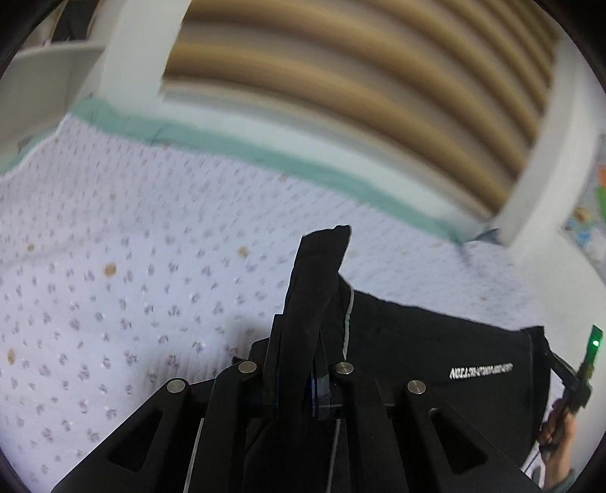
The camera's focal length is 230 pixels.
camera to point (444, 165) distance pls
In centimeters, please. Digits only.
68.2
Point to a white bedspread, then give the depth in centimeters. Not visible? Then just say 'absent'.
(133, 284), 24.1cm
